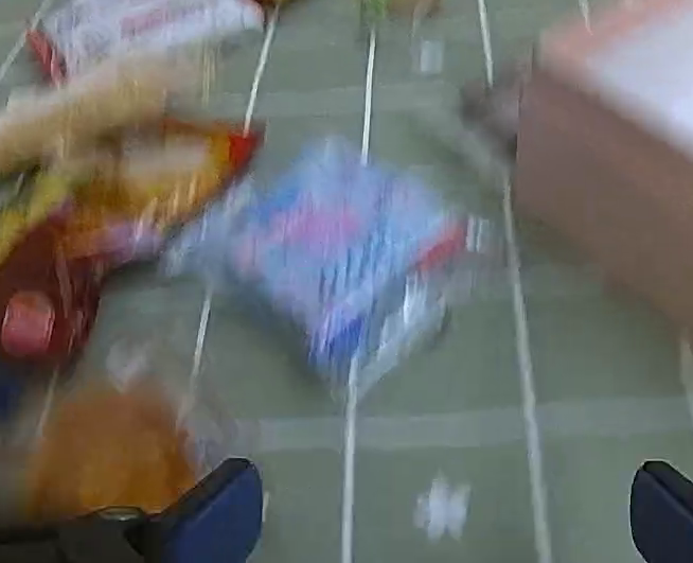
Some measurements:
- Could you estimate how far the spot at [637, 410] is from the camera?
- around 20 centimetres
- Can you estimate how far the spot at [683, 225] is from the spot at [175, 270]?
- around 16 centimetres
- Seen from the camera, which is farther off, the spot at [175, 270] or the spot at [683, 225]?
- the spot at [175, 270]
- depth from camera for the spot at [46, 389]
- around 24 centimetres
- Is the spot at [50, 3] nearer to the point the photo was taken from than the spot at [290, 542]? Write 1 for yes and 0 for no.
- 0
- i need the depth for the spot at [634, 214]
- around 21 centimetres
